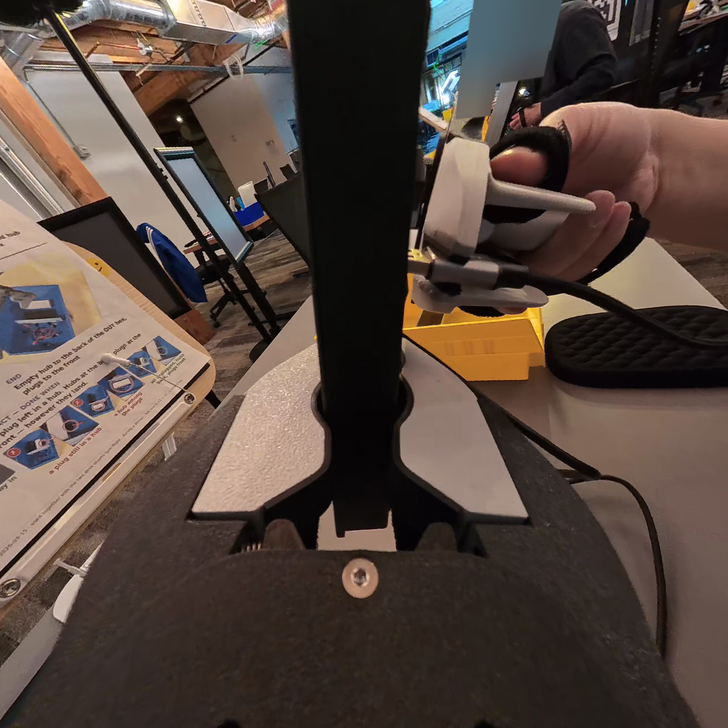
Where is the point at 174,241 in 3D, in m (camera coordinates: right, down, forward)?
(-2.871, -1.856, 4.621)

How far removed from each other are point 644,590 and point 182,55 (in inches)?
293.76

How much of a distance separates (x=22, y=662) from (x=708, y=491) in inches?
26.52

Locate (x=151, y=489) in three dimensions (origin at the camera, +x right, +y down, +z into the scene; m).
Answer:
(-0.046, 0.027, 0.066)

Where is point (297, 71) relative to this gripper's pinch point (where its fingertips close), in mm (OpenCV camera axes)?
(-9, -36, -98)

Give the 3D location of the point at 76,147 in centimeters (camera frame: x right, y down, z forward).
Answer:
(-355.5, -267.7, 378.0)

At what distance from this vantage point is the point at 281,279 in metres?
3.79

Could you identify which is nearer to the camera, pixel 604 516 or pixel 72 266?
pixel 604 516

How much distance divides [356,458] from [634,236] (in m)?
0.19

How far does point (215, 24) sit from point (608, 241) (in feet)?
19.28

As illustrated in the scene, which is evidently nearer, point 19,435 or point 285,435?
point 285,435

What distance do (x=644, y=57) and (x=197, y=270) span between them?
10.915ft

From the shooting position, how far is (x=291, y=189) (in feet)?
4.60

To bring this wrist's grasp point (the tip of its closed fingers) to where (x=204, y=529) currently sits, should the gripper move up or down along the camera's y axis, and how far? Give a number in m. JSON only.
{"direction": "down", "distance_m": 0.041}

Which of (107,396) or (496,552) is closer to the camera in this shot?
(496,552)

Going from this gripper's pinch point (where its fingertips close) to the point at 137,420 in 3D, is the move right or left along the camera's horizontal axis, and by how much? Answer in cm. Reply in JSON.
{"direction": "left", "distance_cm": 23.7}

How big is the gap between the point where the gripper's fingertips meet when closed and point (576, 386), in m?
0.32

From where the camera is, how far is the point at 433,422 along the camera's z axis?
0.279ft

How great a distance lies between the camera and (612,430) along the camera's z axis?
0.30m

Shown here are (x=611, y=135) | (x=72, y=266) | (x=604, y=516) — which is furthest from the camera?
(x=72, y=266)

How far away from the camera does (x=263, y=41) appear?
475.6 centimetres

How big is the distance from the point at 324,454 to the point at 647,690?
0.207ft

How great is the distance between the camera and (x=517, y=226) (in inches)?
5.93

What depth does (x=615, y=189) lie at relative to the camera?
16.9 cm

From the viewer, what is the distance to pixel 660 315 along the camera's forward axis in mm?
364

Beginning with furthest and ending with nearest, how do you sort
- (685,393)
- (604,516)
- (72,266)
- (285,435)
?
(72,266) → (685,393) → (604,516) → (285,435)

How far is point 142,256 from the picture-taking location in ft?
2.59
